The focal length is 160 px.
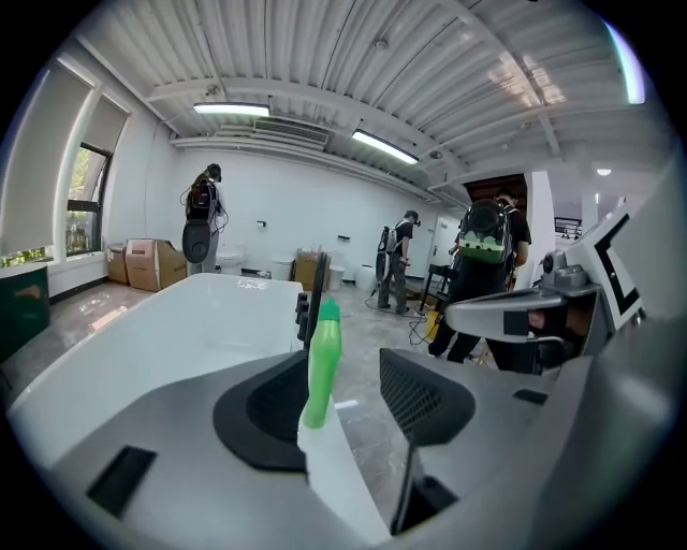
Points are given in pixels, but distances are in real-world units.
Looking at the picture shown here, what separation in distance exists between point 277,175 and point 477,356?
4164 mm

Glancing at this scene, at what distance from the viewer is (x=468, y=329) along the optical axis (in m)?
0.125

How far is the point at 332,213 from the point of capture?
3252 mm

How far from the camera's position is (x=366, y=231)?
3558 millimetres

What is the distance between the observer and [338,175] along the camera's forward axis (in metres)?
3.118

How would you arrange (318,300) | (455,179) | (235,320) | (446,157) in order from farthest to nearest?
(455,179), (446,157), (235,320), (318,300)

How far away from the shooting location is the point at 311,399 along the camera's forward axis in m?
0.209

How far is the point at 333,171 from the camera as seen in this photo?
3067 mm

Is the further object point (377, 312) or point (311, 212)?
point (311, 212)

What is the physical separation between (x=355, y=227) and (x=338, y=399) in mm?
3199

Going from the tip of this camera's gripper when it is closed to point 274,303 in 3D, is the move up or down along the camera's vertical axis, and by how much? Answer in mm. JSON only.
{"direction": "down", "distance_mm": 138}

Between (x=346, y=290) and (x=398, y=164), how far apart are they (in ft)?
9.262

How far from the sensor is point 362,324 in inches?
72.65

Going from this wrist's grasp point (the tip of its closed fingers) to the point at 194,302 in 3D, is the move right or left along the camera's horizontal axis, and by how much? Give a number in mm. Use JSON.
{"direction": "left", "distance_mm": 883}

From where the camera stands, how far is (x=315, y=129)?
2.054 metres

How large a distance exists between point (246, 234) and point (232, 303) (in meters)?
2.447

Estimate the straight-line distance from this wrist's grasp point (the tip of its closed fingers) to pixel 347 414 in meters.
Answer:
0.932

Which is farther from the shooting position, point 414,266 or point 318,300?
point 414,266

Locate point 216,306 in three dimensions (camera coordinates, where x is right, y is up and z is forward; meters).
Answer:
(-0.809, -0.208, 0.873)

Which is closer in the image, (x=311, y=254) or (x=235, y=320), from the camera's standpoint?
(x=235, y=320)

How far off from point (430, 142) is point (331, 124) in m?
1.584

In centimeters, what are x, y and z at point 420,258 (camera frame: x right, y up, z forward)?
(212.4, 43.7, 419.1)

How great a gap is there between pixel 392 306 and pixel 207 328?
2.526 meters

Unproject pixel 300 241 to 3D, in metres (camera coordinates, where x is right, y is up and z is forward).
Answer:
(-0.868, 0.671, 3.189)

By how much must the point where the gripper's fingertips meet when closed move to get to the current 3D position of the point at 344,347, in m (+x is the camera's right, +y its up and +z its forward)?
(0.002, -0.588, 1.234)

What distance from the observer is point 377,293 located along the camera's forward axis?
3287 millimetres

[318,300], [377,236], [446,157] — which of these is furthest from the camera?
[377,236]
